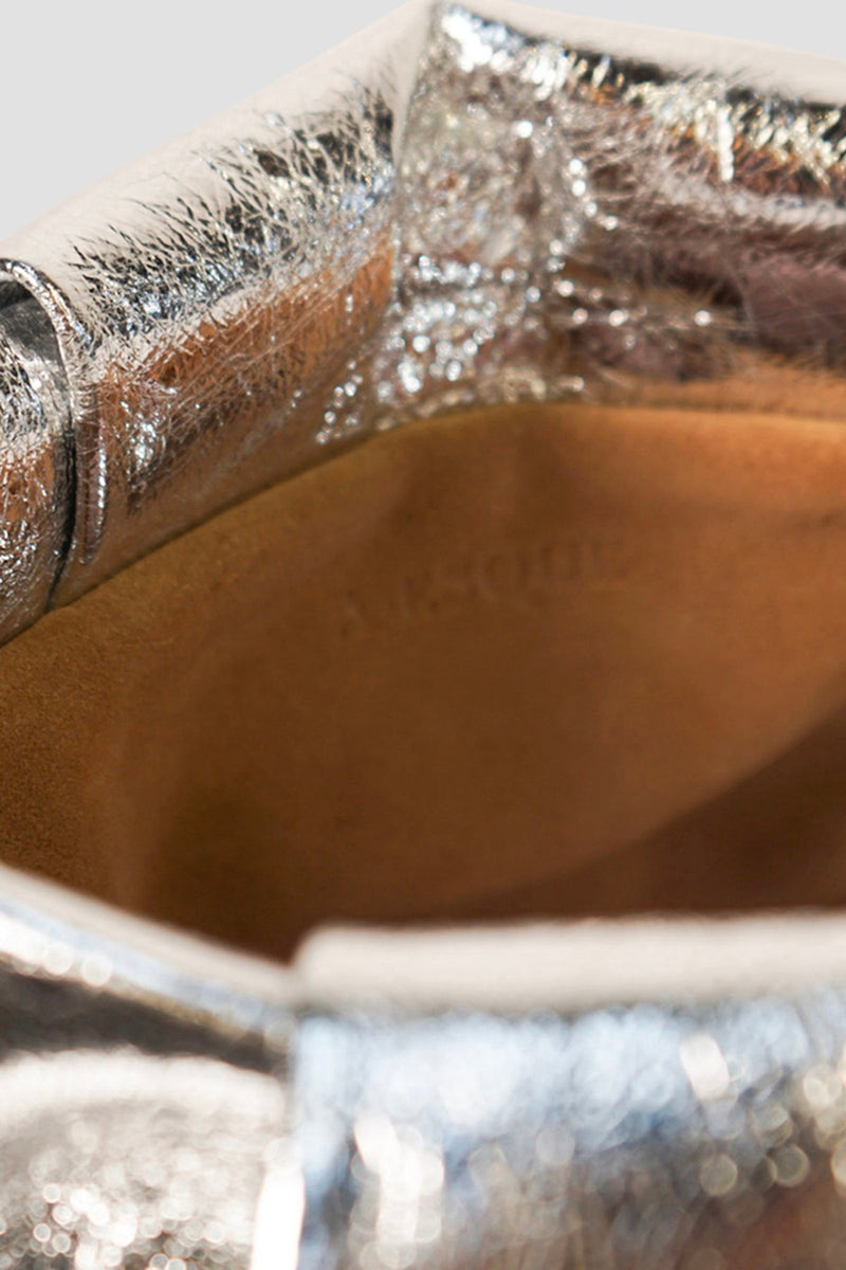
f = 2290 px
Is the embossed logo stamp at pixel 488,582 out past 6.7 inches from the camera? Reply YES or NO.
YES.

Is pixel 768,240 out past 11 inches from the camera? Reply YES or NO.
YES.

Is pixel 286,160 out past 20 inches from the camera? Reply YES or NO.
NO.

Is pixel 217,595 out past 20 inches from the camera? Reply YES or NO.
NO.

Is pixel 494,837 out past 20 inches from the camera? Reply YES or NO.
NO.

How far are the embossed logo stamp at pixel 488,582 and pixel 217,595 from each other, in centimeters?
5.3 centimeters.

